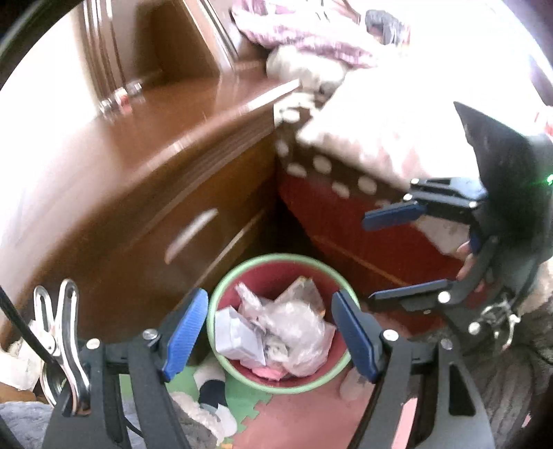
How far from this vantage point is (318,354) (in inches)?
12.24

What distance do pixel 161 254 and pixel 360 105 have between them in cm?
30.9

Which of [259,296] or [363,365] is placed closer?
[363,365]

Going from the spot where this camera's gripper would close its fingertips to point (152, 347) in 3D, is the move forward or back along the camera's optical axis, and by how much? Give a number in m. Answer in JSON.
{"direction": "back", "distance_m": 0.067}

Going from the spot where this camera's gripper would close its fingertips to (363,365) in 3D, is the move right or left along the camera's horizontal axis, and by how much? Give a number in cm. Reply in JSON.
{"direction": "right", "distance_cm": 3.7}

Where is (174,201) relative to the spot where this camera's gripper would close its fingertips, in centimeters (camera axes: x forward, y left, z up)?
(6.8, 9.6, 6.8)

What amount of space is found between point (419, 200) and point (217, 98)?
22.9cm

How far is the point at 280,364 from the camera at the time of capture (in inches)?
12.98

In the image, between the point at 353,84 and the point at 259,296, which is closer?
the point at 353,84

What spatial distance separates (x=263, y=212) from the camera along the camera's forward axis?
15.71 inches

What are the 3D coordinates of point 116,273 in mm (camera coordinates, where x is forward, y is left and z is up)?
(165, 148, -39)

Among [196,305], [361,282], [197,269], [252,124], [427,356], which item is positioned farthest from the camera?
[361,282]

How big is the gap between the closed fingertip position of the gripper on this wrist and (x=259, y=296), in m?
0.305

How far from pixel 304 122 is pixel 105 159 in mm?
285

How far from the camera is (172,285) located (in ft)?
0.848

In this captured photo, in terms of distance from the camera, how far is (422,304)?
9.7cm

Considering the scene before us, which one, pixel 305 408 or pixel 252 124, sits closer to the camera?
pixel 252 124

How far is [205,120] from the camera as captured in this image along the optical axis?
161 mm

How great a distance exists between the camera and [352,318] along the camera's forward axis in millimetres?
84

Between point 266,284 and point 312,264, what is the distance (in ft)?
0.337

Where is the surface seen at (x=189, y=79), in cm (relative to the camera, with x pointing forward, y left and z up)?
(31.8, 15.9, 30.8)

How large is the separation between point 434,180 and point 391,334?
160 mm

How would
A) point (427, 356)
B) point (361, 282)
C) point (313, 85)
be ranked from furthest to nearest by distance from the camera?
point (361, 282) > point (313, 85) > point (427, 356)

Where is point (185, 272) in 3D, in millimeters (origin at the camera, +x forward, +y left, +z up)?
(271, 115, -53)

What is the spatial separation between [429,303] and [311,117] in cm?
32.4

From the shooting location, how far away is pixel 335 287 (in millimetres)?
367

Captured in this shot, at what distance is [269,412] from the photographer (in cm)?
37.3
